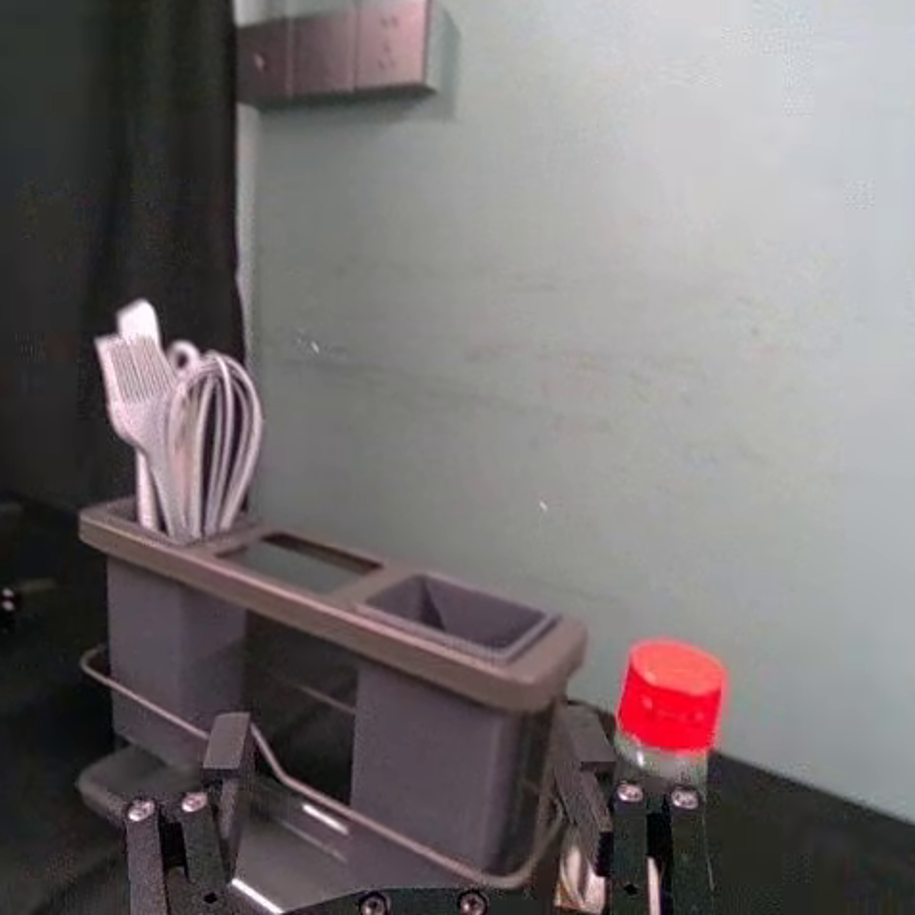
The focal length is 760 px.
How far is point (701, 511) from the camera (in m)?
0.739
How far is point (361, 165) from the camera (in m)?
0.878
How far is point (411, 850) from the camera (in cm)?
28.9
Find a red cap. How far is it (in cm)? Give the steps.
Position in the image: (674, 680)
Endpoints: (661, 749), (682, 643)
Size in pixels = √((682 − 661)² + (749 − 643)²) = 108 px
Physical size ≈ 3.4 cm
Depth = focal length × physical size / size in pixels = 760 × 3.4 / 108 = 23.9 cm
